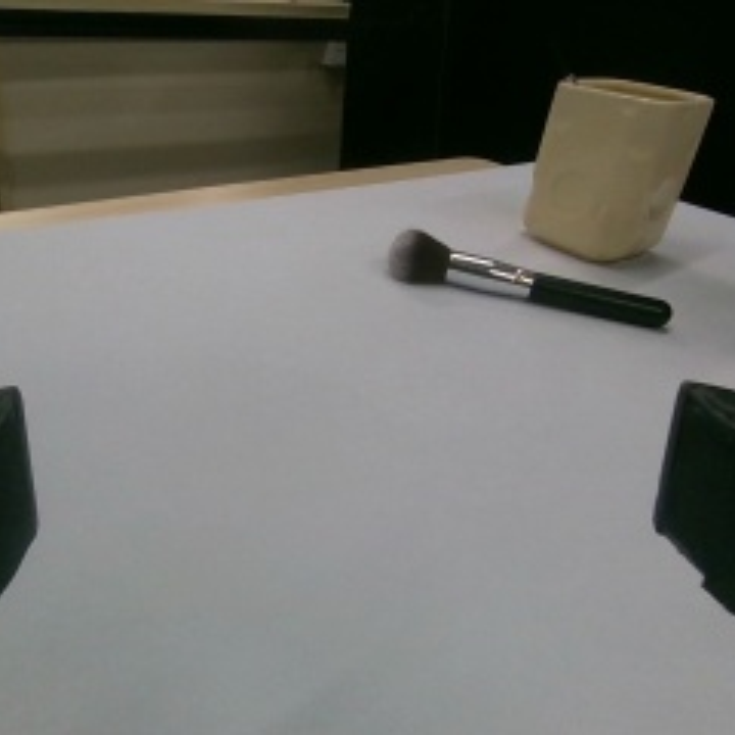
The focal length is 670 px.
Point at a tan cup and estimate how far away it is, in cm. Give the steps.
Position in the image: (623, 127)
Edge pixels: (539, 147), (680, 187)
Size in the image = sqrt((680 - 539)^2 + (187 - 147)^2) = 147 px
Real size: about 9.8 cm
Distance = focal length * real size / size in the image = 670 * 9.8 / 147 = 44.7 cm
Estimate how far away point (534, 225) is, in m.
0.49
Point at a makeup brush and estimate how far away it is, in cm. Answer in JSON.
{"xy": [424, 261], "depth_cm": 40.3}
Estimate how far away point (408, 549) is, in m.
0.22
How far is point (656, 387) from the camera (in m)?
0.33
